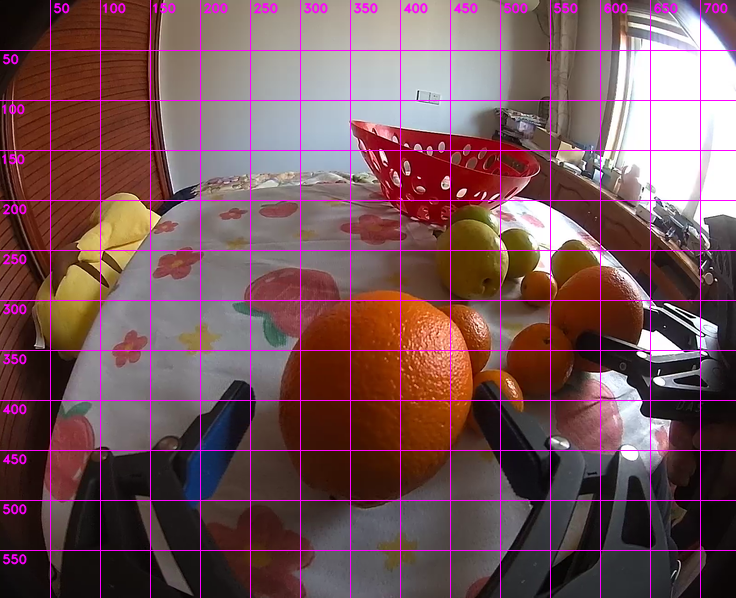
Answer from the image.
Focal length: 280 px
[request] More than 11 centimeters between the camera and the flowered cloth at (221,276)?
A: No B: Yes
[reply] B: Yes
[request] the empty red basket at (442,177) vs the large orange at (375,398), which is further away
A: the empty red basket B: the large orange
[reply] A: the empty red basket
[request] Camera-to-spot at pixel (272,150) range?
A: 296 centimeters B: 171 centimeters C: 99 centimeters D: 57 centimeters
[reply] B: 171 centimeters
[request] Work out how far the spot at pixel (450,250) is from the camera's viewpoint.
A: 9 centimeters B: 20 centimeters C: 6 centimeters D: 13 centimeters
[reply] B: 20 centimeters
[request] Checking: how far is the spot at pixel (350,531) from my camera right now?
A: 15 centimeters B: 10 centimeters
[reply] B: 10 centimeters
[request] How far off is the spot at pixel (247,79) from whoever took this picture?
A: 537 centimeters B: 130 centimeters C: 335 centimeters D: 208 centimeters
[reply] B: 130 centimeters
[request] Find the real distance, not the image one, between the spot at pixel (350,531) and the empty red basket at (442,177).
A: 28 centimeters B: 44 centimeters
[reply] A: 28 centimeters
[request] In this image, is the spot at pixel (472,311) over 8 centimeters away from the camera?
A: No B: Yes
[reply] B: Yes
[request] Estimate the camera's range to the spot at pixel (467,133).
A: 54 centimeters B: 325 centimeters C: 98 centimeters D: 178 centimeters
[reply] D: 178 centimeters
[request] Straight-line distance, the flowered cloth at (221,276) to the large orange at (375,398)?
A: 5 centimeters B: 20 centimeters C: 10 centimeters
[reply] B: 20 centimeters
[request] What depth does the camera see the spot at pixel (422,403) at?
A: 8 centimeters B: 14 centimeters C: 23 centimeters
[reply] A: 8 centimeters
